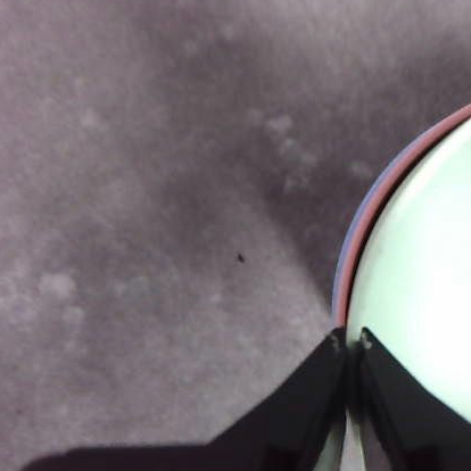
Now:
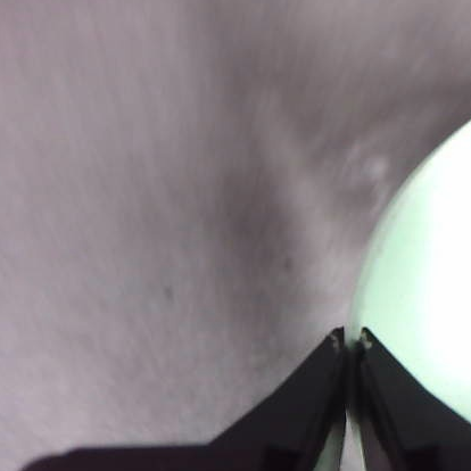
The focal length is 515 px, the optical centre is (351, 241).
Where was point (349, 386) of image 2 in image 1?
on the gripper
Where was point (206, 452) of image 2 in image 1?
on the gripper
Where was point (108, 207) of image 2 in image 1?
out of view
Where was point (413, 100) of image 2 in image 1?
[93, 177]
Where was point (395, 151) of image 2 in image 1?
[82, 254]
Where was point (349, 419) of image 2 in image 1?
on the gripper
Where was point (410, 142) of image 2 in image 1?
[100, 236]
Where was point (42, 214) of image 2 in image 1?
out of view
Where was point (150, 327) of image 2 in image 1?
out of view
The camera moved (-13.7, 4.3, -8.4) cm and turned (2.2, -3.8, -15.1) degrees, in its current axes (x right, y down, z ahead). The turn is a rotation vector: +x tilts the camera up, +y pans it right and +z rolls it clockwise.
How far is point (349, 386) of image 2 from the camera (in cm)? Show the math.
In image 1: it moves with the camera, so can't triangulate
Estimated depth: about 11.9 cm
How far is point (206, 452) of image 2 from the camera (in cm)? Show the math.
In image 1: it moves with the camera, so can't triangulate
Estimated depth: about 5.7 cm
